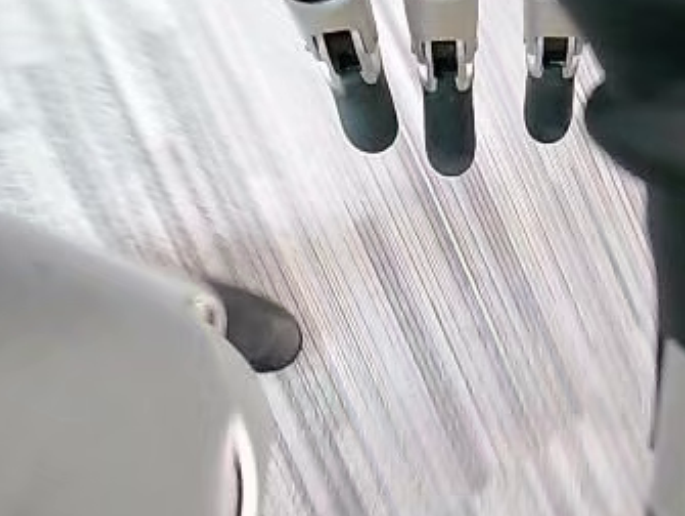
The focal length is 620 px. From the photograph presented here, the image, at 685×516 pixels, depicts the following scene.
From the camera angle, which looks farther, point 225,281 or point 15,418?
point 225,281

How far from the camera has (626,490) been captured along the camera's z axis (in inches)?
25.75

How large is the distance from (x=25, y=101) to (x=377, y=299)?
32.8 centimetres

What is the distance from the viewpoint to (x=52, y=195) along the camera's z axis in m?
0.553

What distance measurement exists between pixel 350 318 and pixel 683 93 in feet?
1.828

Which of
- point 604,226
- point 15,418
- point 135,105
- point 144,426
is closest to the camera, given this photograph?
point 15,418

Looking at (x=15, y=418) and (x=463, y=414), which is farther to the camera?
(x=463, y=414)

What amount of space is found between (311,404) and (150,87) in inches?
12.23

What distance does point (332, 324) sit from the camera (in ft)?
1.953

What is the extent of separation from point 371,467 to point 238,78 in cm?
38.0

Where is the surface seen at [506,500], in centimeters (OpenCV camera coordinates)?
(16.7, 24.9, 61.8)

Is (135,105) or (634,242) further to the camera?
(634,242)

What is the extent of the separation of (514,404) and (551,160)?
27.8 cm

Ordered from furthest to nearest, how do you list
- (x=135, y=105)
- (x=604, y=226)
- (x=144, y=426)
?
1. (x=604, y=226)
2. (x=135, y=105)
3. (x=144, y=426)

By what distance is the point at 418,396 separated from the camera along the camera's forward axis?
60.7 centimetres

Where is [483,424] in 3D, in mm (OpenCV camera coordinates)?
(144, 171, 620)

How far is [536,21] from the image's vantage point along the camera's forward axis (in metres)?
0.129

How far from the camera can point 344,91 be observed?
16.6 cm

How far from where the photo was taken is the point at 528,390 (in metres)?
0.638

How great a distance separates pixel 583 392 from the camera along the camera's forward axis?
0.655 meters

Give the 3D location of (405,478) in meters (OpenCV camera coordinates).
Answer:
(0.061, 0.210, 0.595)

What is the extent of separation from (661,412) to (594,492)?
0.673 m

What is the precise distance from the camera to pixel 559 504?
24.88 inches
